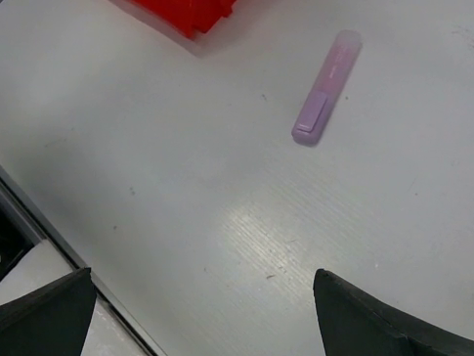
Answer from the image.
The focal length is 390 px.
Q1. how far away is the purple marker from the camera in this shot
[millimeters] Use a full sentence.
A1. From the viewpoint of this photo, the purple marker is 352 mm away.

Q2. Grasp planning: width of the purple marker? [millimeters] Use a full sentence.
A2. The width of the purple marker is 25 mm.

